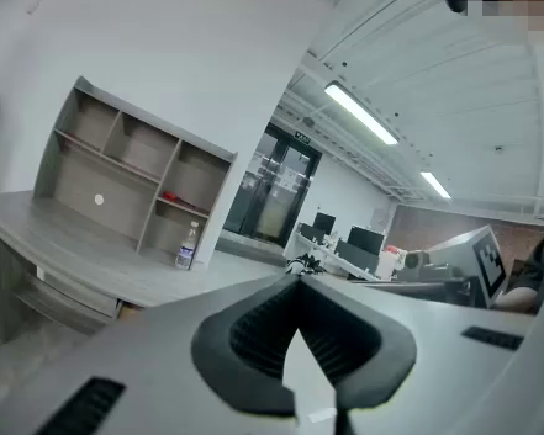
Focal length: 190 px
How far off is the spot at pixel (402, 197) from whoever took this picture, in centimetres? about 415.6 cm
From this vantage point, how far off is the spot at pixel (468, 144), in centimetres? about 159.0 cm
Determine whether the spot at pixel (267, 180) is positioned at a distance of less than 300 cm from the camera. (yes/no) no
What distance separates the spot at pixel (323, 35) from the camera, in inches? about 49.5 in
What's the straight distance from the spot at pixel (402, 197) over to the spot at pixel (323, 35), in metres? about 4.356 m
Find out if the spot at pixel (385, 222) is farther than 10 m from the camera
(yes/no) no
